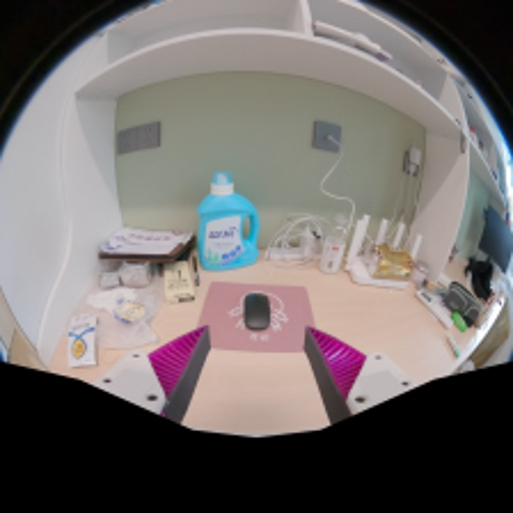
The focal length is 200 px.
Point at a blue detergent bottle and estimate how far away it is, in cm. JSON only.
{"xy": [221, 246], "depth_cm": 54.4}
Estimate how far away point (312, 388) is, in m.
0.29
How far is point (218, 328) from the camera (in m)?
0.41
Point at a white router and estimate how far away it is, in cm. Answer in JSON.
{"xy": [356, 269], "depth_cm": 57.1}
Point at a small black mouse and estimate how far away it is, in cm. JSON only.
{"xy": [257, 308], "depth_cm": 44.5}
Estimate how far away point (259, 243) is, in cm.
69.3
